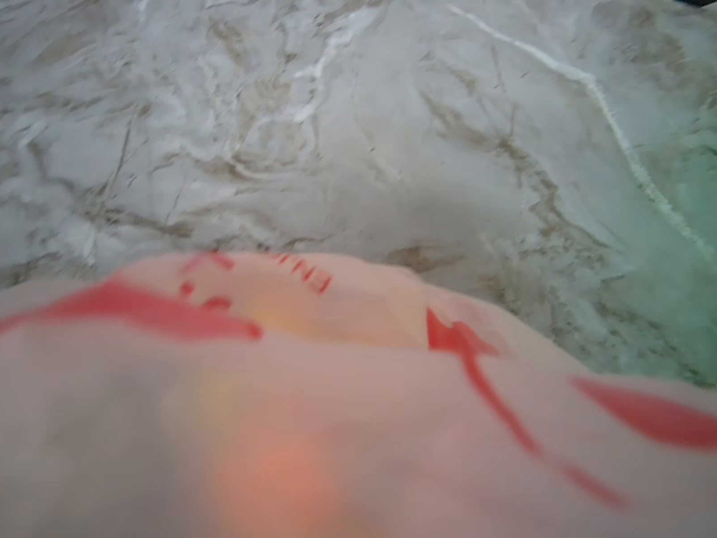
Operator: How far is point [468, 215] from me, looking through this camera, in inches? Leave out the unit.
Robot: 9.4
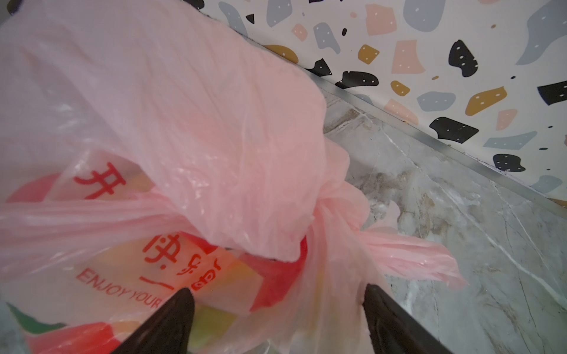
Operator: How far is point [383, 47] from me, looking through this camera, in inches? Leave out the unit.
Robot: 8.8
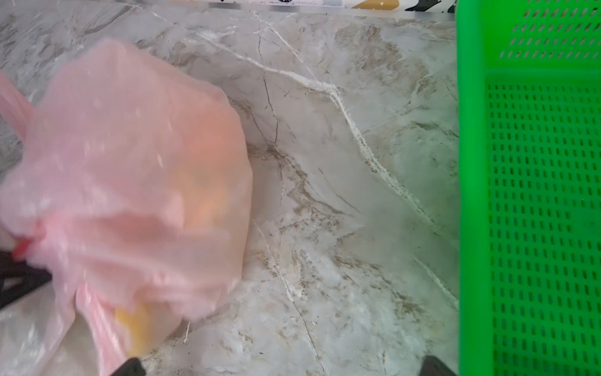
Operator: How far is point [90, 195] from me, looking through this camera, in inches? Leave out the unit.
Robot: 6.9
